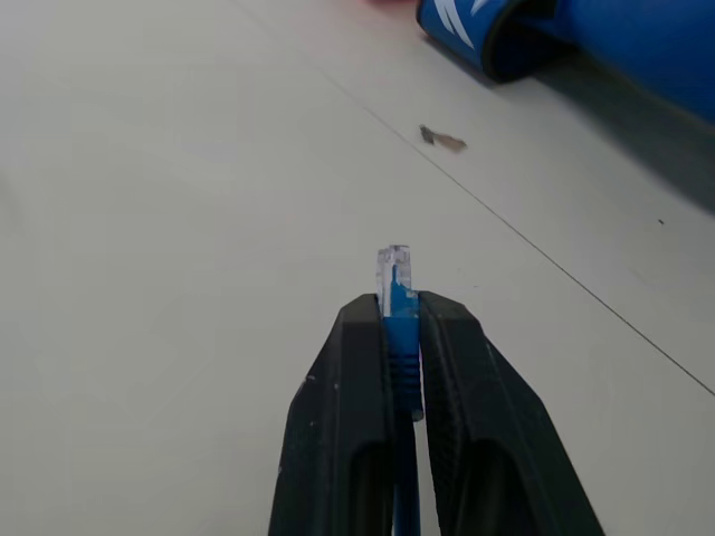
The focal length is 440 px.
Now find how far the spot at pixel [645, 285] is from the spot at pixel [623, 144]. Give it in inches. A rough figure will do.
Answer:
4
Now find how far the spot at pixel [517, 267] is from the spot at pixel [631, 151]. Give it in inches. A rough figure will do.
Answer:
5
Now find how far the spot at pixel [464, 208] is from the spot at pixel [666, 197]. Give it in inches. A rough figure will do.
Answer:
5
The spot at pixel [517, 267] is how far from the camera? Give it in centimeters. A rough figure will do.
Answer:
20
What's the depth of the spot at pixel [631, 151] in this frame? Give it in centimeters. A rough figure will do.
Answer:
25
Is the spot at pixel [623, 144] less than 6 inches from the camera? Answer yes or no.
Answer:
No
